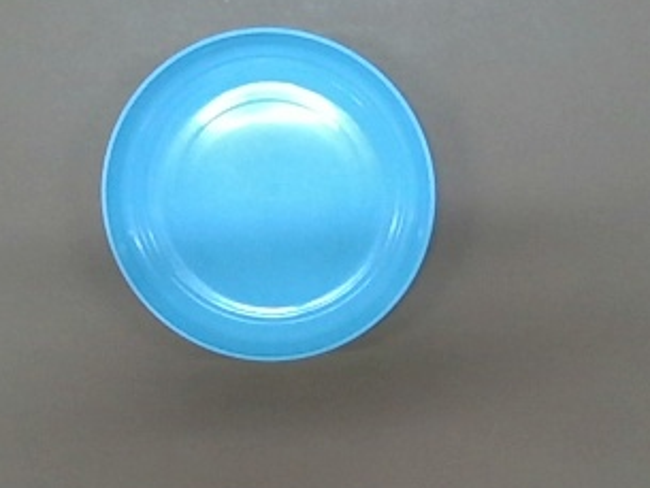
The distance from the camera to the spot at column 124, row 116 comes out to 482 mm.
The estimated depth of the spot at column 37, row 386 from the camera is 533 mm.
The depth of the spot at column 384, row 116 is 498 mm.
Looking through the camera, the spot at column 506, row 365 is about 534 mm away.
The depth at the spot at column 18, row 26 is 499 mm.
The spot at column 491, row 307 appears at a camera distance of 528 mm.
